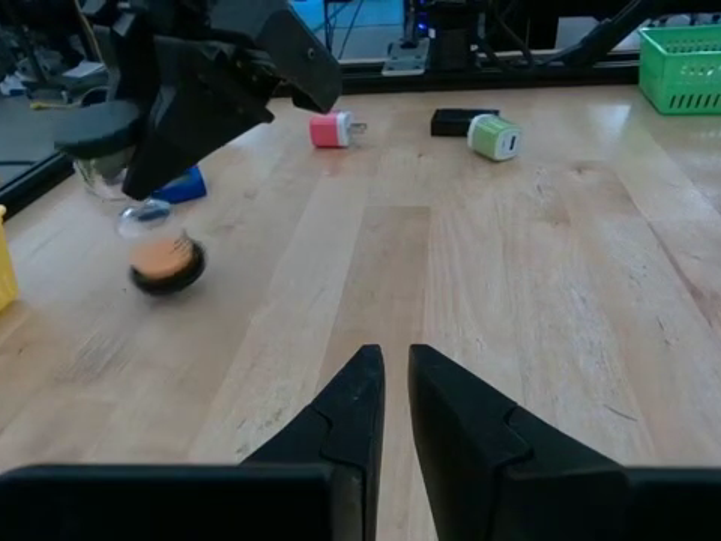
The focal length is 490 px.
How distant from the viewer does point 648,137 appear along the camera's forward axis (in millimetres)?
428

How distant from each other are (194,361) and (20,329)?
0.119 m

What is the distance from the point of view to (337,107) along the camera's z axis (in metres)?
0.560

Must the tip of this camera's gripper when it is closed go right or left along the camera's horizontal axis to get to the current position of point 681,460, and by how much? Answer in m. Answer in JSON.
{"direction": "right", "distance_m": 0.115}

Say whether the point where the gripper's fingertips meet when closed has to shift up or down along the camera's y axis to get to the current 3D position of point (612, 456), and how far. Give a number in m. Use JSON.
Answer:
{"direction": "down", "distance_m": 0.052}

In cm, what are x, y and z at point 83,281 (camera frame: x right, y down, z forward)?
(-18.3, 0.7, 31.4)

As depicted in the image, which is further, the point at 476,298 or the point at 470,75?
the point at 470,75

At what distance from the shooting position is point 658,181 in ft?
1.197

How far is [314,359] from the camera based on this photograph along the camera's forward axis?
243 mm

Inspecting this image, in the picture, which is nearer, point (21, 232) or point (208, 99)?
point (208, 99)

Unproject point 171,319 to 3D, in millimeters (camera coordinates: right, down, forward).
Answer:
(-108, 28, 276)

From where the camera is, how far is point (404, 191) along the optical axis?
38.0 centimetres

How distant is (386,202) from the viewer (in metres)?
0.369

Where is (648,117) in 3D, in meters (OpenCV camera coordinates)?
(0.271, -0.144, 0.465)

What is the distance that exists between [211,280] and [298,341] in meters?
0.086

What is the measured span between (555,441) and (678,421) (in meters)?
0.176

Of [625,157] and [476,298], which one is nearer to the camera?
[476,298]

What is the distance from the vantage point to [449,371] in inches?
3.50

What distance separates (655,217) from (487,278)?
13.3 centimetres

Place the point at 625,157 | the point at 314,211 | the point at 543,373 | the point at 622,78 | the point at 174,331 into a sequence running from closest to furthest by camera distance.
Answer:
the point at 543,373
the point at 174,331
the point at 314,211
the point at 625,157
the point at 622,78

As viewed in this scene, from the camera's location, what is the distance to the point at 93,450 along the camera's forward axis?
0.207 metres

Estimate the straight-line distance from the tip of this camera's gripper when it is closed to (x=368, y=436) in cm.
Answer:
4.5

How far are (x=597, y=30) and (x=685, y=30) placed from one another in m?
0.083

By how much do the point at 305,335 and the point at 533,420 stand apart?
0.196 metres

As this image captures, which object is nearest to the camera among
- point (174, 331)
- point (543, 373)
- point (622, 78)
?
point (543, 373)

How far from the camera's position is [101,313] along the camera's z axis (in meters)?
0.285

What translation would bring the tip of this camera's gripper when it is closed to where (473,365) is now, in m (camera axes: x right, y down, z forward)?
(0.047, 0.025, 0.123)
